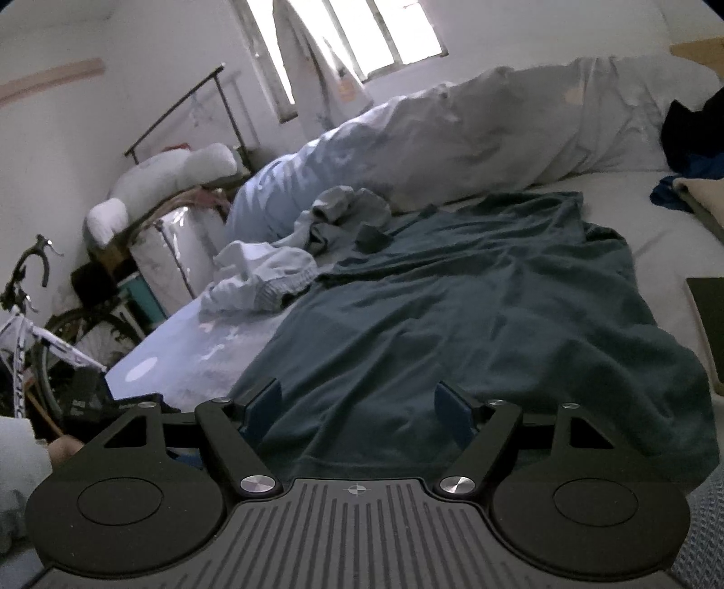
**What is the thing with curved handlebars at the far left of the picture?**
It is a bicycle.

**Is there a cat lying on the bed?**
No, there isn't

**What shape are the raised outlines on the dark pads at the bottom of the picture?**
Oval

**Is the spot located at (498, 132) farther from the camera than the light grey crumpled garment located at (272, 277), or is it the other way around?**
Comparing the spot located at (498, 132) with the light grey crumpled garment located at (272, 277), the object at greater depth is the spot located at (498, 132).

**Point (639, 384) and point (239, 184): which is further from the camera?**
Comparing how far point (639, 384) and point (239, 184) are from the camera, the farther is point (239, 184).

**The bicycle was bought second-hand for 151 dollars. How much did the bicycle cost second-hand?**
151 dollars

